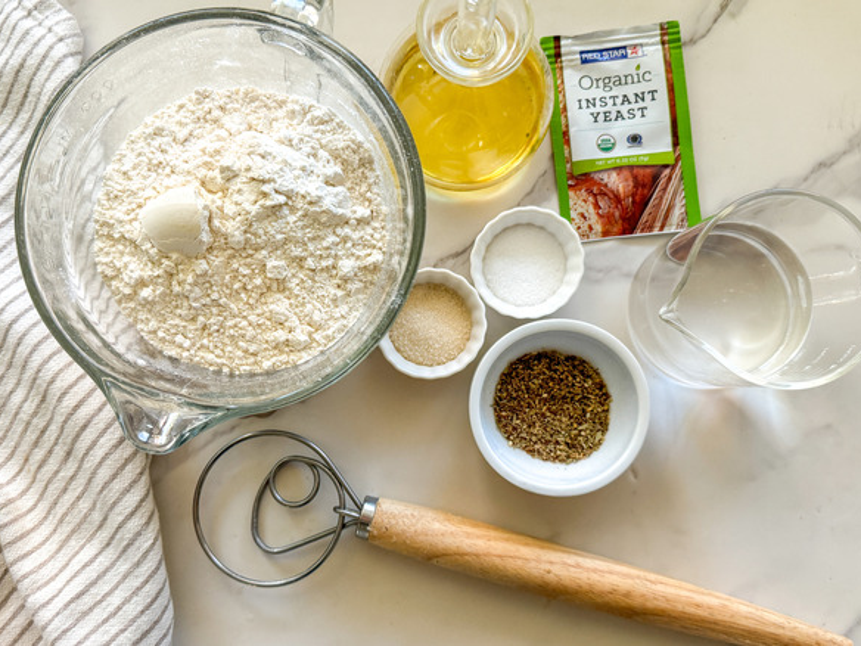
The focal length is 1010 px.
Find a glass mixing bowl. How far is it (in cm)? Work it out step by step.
Location: (83, 164)
Endpoints: (114, 407), (277, 18)
Size in the image = √((277 − 114)² + (407 − 18)²) = 422 px
Real size ≈ 18.7 cm
Distance from the camera = focal length × real size / size in the image = 1010 × 18.7 / 422 = 44.8 cm
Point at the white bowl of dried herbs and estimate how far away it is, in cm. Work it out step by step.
Location: (559, 407)
Endpoints: (472, 385), (646, 429)
Size in the image = √((646 − 472)² + (429 − 385)²) = 179 px
Real size ≈ 9.0 cm
Distance from the camera = focal length × real size / size in the image = 1010 × 9.0 / 179 = 50.8 cm
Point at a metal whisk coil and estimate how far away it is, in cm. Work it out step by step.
Location: (274, 493)
Endpoints: (192, 516), (373, 499)
Size in the image = √((373 − 192)² + (516 − 499)²) = 182 px
Real size ≈ 9.1 cm
Distance from the camera = focal length × real size / size in the image = 1010 × 9.1 / 182 = 50.5 cm
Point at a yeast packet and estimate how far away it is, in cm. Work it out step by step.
Location: (622, 132)
Endpoints: (611, 30), (633, 233)
Size in the image = √((633 − 611)² + (233 − 30)²) = 204 px
Real size ≈ 10.6 cm
Distance from the camera = focal length × real size / size in the image = 1010 × 10.6 / 204 = 52.5 cm
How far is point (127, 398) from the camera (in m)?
0.426
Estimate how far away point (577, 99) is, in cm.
52.3
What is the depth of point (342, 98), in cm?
46.2
